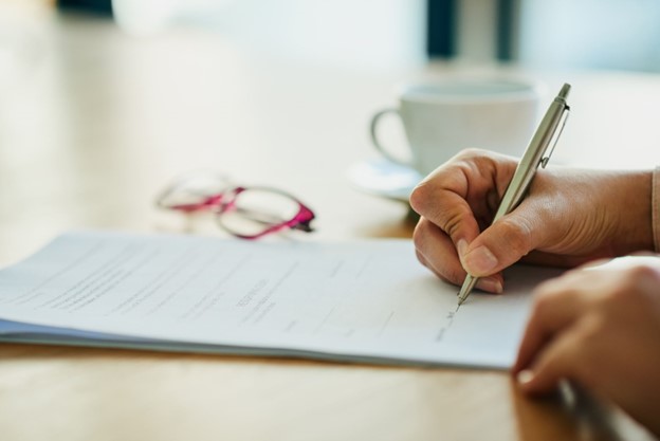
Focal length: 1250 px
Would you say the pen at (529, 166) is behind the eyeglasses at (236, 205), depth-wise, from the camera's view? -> No
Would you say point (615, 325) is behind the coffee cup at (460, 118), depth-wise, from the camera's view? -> No
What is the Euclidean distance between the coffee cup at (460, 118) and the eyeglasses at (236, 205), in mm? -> 169 millimeters
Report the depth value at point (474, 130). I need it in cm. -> 83 centimeters
